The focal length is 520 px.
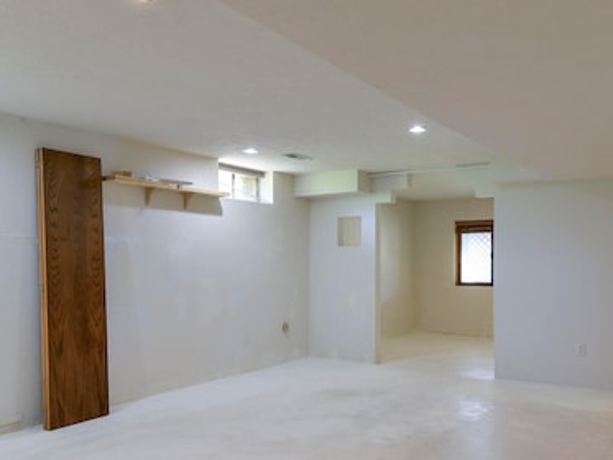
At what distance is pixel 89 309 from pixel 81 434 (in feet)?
3.15

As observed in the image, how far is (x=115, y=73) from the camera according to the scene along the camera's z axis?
3.04 meters

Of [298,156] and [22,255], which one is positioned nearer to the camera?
[22,255]

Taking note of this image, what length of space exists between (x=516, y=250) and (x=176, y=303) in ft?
11.4

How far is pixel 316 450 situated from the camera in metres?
3.37

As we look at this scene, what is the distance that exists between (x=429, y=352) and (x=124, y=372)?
12.8 ft

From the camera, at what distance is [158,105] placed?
3.67 m

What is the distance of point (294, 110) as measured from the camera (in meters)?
3.63

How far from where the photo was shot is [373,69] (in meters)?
1.99

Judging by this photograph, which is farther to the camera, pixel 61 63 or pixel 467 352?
pixel 467 352

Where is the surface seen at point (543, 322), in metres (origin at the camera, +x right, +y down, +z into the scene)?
(2.41, 0.94, 4.98)

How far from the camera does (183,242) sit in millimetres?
5351

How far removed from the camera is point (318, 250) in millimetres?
6789

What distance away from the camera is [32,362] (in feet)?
13.8

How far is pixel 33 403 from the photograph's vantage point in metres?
4.21

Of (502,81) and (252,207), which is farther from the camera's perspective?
(252,207)

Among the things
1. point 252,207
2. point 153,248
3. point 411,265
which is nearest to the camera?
point 153,248

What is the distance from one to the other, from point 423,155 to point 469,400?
92.7 inches

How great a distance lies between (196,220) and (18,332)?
1.88 meters

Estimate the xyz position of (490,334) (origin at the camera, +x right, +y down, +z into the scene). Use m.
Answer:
(3.01, 1.70, 8.07)

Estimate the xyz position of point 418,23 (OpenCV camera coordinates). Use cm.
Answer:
(35, -63, 159)

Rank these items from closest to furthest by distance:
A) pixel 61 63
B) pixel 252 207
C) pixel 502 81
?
pixel 502 81, pixel 61 63, pixel 252 207

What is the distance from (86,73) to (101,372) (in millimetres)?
2468
